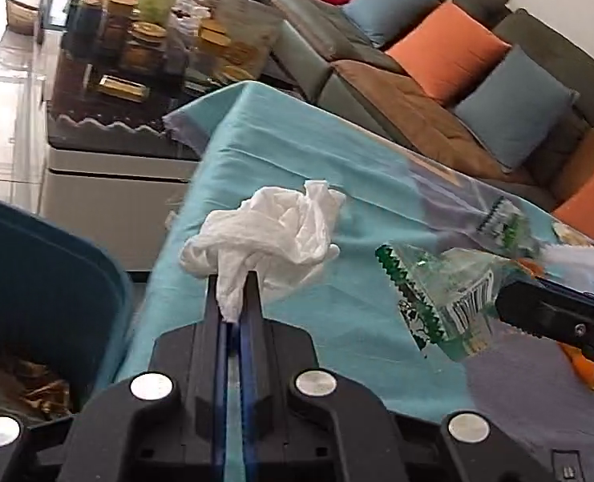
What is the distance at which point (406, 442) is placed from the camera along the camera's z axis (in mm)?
76

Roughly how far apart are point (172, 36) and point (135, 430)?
104.0 centimetres

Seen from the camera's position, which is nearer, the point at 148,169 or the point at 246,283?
the point at 246,283

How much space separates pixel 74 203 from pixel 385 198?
596 mm

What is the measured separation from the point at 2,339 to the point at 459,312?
0.308 metres

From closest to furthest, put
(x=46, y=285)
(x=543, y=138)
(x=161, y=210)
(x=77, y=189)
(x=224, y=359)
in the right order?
1. (x=224, y=359)
2. (x=46, y=285)
3. (x=77, y=189)
4. (x=161, y=210)
5. (x=543, y=138)

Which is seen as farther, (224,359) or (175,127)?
(175,127)

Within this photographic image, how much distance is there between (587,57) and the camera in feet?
5.104

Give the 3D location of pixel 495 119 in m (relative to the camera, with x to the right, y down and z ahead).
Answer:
(0.703, -0.397, 1.594)

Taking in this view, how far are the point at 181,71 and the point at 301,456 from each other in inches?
39.86

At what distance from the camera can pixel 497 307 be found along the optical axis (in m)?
0.195

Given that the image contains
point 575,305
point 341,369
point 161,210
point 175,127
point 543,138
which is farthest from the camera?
point 543,138

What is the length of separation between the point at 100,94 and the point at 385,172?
65.9 cm

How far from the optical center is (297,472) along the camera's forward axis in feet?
0.239

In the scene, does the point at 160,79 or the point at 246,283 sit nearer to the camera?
the point at 246,283

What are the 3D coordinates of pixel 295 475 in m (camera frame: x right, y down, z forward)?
(0.001, 0.038, 0.073)

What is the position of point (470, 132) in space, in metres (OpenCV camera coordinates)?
(0.635, -0.368, 1.673)

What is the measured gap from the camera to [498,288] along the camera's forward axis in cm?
19.5

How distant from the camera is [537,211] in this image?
530 millimetres

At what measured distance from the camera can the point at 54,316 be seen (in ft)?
1.028

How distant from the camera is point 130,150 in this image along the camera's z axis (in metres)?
0.783

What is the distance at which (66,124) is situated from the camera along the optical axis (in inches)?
29.53

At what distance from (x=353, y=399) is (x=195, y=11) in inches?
44.40
